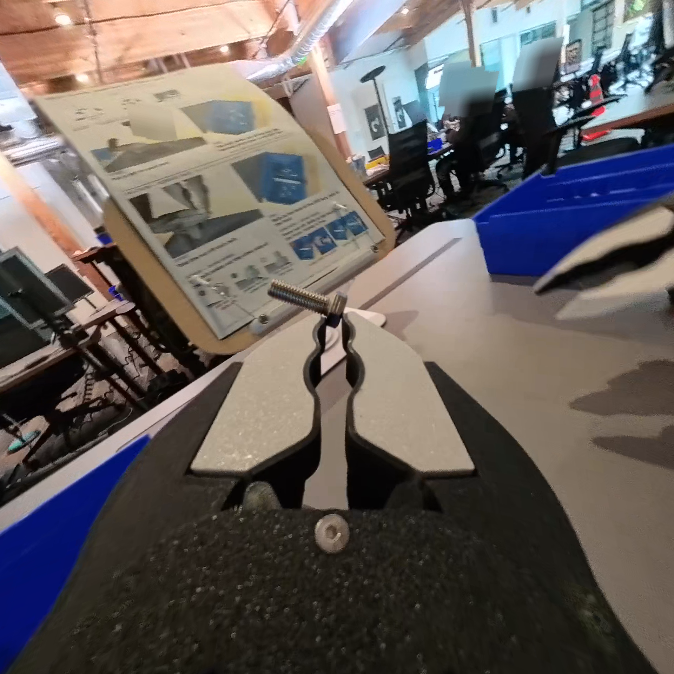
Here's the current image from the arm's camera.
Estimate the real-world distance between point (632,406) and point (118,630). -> Around 33.5cm
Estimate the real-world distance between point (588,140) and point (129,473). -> Around 432.1cm
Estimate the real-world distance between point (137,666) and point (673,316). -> Around 43.9cm
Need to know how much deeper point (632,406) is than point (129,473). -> Around 17.0cm
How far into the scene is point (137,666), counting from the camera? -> Around 3.6cm
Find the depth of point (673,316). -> Around 28.0cm
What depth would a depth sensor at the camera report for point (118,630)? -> Around 3.9cm
